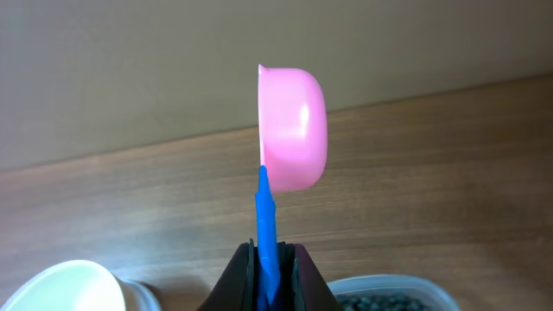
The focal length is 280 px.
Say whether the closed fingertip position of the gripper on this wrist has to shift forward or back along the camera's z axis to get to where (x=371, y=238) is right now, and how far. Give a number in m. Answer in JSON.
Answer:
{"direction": "forward", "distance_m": 0.280}

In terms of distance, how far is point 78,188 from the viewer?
525 mm

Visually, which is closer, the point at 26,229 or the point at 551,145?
the point at 551,145

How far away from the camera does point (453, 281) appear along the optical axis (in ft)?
1.08

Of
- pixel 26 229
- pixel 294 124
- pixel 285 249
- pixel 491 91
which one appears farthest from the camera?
pixel 26 229

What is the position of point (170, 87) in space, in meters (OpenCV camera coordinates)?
(-0.161, -0.106, 0.438)

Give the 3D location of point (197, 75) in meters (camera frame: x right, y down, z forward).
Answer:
(-0.115, -0.120, 0.422)

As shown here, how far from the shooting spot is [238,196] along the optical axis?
44.8 centimetres

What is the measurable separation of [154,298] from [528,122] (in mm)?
599

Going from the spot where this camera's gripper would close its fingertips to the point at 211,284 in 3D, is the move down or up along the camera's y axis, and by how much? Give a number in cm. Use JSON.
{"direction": "down", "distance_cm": 14.3}

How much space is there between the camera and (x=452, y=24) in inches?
14.89

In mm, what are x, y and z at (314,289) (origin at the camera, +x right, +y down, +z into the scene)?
(9, 31, 63)

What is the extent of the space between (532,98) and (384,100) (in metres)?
0.22

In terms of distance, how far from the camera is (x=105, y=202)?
0.49m

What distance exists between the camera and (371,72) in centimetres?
43.7

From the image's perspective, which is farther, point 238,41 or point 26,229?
point 26,229

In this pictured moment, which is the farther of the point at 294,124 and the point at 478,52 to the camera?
the point at 478,52

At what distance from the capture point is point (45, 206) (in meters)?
0.52

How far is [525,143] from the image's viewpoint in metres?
0.40

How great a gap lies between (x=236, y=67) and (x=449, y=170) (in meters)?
0.35

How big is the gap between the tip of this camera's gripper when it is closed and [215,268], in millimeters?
334

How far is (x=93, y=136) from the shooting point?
1.713ft

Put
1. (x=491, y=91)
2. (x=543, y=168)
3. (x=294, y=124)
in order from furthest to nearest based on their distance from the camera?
(x=491, y=91)
(x=543, y=168)
(x=294, y=124)

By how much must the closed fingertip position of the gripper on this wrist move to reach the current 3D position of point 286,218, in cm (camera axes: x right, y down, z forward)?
(1.9, 5.9, 31.8)

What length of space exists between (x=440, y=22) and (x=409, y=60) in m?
0.06

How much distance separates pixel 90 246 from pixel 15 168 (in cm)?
30.8

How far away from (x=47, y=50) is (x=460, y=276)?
0.60m
